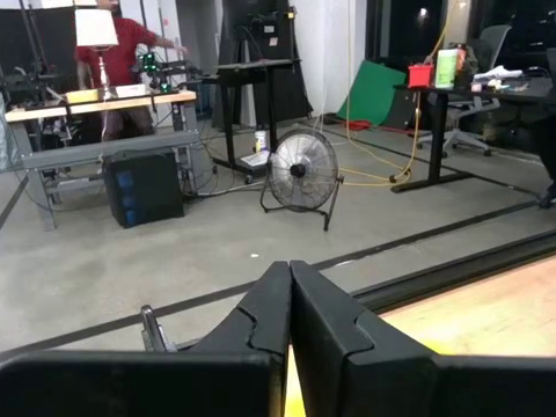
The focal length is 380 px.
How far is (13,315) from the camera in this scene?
166.4cm

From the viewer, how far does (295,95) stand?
15.925ft

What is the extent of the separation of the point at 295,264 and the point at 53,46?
11.797 ft

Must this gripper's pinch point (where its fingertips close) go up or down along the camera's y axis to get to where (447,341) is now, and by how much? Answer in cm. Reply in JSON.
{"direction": "down", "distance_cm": 9.1}

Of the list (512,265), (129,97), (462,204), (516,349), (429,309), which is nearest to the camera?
(516,349)

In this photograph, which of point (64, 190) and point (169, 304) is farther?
point (64, 190)

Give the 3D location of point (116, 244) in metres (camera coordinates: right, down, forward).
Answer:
(-1.008, 0.228, 2.260)

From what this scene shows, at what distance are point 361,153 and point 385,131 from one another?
2.942ft

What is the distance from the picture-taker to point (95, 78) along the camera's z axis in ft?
8.559

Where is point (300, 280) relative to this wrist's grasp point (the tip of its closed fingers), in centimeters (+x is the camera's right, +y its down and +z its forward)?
(0.3, -0.3, -2.0)

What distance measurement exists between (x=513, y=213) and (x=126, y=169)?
7.978 feet

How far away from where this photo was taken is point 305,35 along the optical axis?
182.42 inches

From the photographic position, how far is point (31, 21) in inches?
110.04

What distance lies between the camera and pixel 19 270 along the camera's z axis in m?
2.030

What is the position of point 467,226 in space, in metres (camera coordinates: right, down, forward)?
(1.103, 0.106, 2.268)

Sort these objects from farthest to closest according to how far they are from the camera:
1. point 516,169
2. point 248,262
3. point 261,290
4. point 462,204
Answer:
point 516,169, point 462,204, point 248,262, point 261,290

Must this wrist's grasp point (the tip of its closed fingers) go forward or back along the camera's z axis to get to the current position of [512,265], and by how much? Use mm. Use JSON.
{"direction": "forward", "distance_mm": 310}

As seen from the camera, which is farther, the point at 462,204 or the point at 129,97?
the point at 462,204

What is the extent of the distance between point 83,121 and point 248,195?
1337mm

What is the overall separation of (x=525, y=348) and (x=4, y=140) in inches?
178.55

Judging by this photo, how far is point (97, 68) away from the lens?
2.573m

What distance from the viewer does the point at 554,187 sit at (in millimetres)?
2443

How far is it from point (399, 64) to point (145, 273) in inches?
137.71

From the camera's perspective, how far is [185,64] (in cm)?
279.1

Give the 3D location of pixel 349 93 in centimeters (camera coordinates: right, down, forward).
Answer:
(87.5, -143.3, 475.2)

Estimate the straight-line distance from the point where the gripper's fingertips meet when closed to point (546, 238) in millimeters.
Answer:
465

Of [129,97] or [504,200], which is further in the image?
[504,200]
